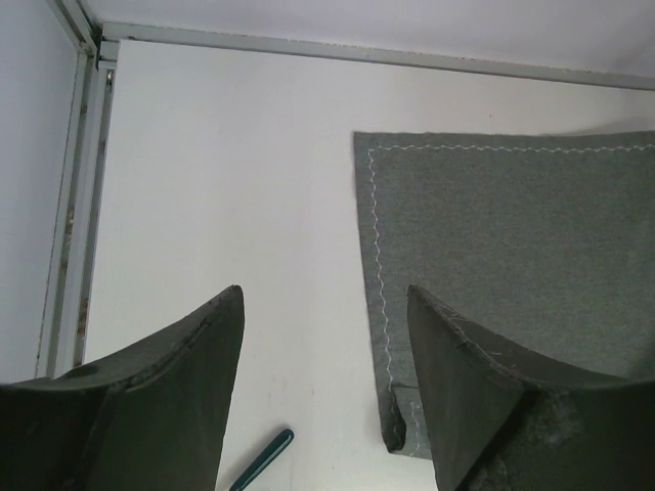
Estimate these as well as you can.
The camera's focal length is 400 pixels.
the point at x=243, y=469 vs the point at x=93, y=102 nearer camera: the point at x=243, y=469
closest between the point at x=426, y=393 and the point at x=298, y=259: the point at x=426, y=393
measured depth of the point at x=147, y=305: 45.0 centimeters
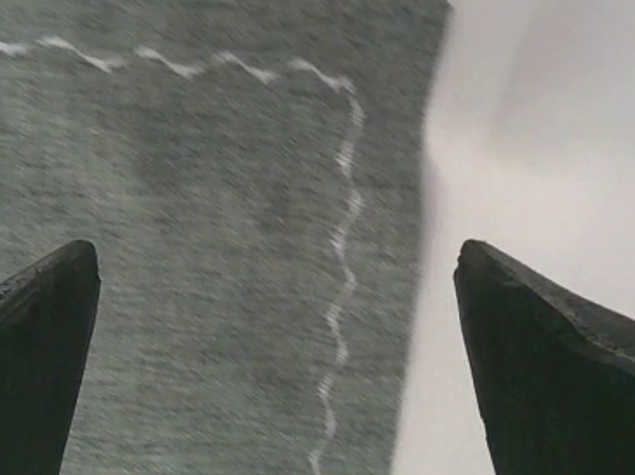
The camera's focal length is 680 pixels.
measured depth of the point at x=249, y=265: 17.9 centimeters
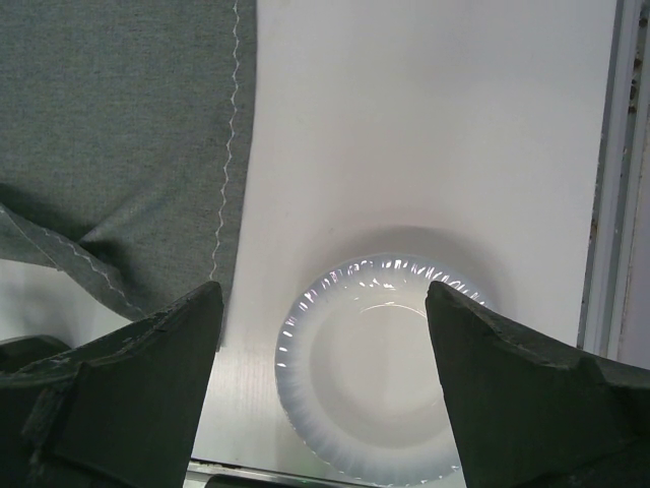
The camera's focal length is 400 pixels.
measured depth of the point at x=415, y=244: 38.1 centimeters
